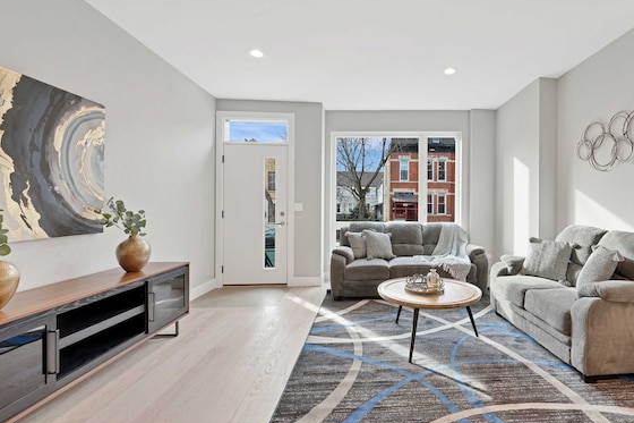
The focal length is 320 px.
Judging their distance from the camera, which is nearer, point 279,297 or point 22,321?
point 22,321

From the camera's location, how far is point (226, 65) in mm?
3402

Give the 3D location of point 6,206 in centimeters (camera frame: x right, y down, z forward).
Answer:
(-177, -3, 186)

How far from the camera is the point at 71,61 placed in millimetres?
2311

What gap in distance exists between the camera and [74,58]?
2326mm

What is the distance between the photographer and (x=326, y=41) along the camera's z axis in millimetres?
2850

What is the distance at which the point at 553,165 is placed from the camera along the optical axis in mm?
3658

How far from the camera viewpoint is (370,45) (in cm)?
292

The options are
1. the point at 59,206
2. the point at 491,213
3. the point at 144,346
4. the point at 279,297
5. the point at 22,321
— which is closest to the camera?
the point at 22,321

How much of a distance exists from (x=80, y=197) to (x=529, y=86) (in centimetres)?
485

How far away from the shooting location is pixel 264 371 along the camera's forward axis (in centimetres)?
225

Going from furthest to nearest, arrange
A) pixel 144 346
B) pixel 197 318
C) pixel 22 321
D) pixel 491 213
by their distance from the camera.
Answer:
pixel 491 213 → pixel 197 318 → pixel 144 346 → pixel 22 321

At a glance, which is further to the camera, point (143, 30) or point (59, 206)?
point (143, 30)

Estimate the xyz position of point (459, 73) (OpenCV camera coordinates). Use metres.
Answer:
(1.61, -1.56, 3.48)

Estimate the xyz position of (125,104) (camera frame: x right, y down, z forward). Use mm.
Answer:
(-1686, -939, 2817)

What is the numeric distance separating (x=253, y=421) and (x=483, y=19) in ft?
10.6

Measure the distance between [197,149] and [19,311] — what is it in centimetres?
279

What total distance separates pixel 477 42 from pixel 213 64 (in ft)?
8.65

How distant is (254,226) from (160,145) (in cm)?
172

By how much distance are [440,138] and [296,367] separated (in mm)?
4187

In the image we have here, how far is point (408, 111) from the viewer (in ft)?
16.3

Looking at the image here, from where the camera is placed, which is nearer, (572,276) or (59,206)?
(59,206)

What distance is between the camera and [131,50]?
9.42 ft
